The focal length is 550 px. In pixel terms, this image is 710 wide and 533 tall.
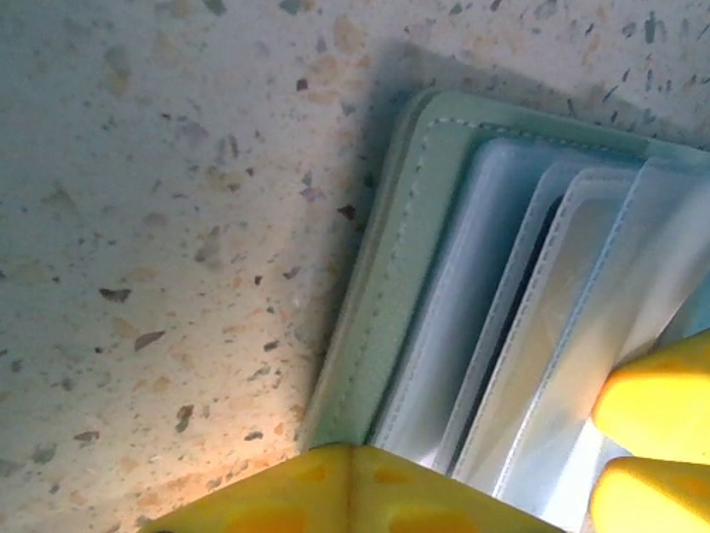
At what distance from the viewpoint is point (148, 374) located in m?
0.068

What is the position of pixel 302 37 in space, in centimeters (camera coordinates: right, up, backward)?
(-0.6, 2.5, -6.1)

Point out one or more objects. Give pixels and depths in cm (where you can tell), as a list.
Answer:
- clear sleeves [568, 304]
- holder [406, 261]: 7.8 cm

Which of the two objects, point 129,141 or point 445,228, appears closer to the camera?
point 129,141

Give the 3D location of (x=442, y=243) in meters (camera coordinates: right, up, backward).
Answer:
(0.013, 0.003, -0.081)

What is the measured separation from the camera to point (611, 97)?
0.096 meters

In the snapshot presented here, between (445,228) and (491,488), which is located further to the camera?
(491,488)

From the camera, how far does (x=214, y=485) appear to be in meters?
0.083

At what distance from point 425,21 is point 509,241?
3.5 cm

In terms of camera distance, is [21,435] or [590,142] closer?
[21,435]

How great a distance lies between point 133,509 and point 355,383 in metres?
0.036

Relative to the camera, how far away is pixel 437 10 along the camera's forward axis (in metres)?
0.070

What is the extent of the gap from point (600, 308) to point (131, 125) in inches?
3.56

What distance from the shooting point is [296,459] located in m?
0.082

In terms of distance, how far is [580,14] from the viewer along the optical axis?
8.4 cm

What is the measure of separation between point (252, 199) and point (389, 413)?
0.042m

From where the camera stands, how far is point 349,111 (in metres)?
0.069

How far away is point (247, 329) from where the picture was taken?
74mm
